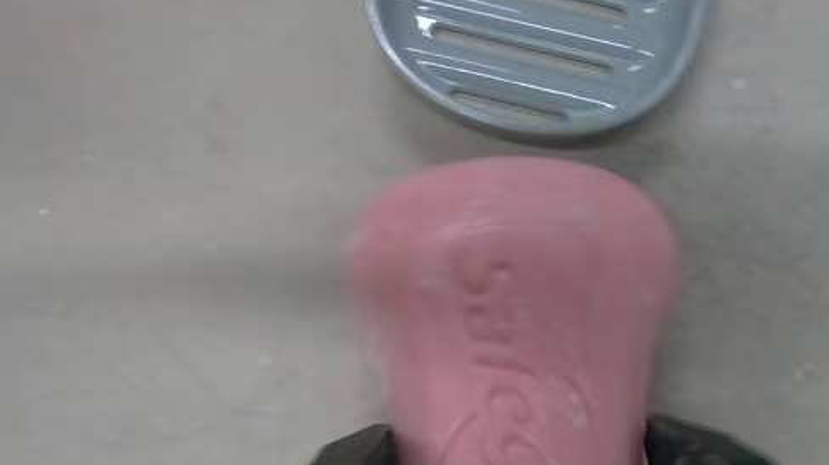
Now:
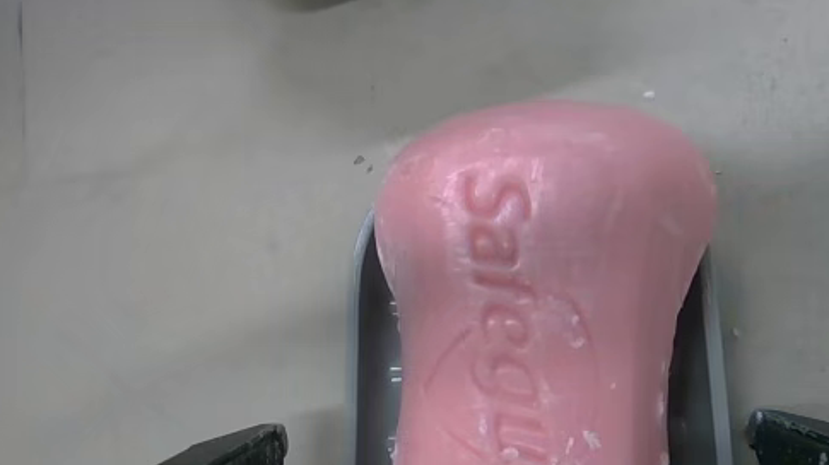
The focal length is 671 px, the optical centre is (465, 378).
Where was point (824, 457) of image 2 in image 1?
on the gripper
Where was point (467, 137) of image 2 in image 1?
moved
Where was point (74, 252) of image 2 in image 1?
out of view
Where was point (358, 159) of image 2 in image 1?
out of view
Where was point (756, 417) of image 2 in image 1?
moved
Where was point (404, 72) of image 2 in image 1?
out of view
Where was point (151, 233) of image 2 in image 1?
out of view
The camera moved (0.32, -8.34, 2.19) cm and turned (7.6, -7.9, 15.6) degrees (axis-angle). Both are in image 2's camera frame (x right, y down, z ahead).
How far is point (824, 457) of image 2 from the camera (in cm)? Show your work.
In image 1: it moves with the camera, so can't triangulate
Depth by eye: about 7.8 cm
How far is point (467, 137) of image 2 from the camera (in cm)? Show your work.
In image 1: it moved, so can't triangulate
Depth by eye: about 8.2 cm
